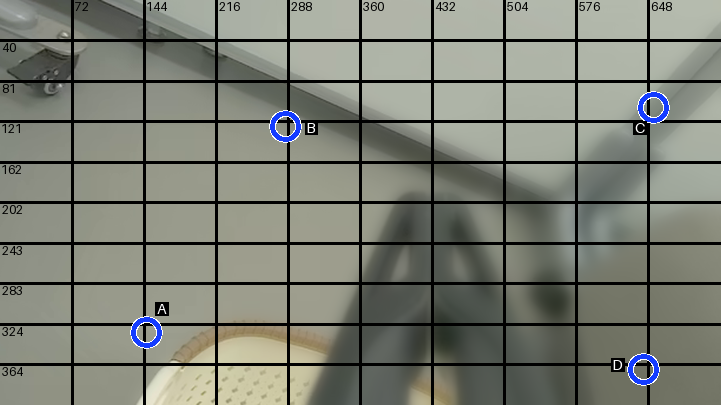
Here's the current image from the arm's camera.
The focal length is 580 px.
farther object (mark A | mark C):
mark C
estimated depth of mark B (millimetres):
866
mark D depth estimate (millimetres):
559
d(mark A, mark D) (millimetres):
489
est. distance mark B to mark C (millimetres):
542
